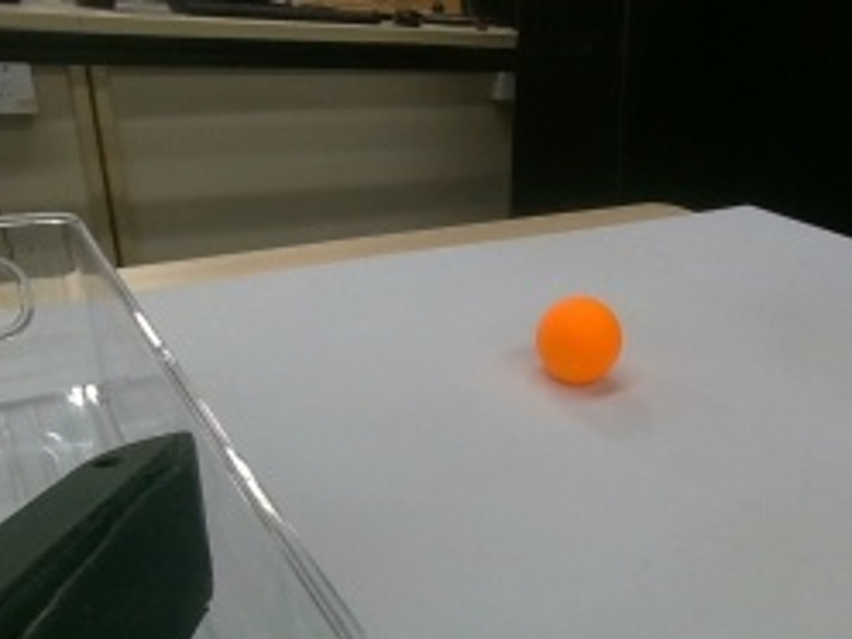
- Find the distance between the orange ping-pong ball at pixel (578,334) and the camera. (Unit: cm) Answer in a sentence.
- The distance from the camera to the orange ping-pong ball at pixel (578,334) is 33.3cm.
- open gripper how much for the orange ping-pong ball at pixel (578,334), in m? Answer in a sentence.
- The width of the orange ping-pong ball at pixel (578,334) is 0.037m.
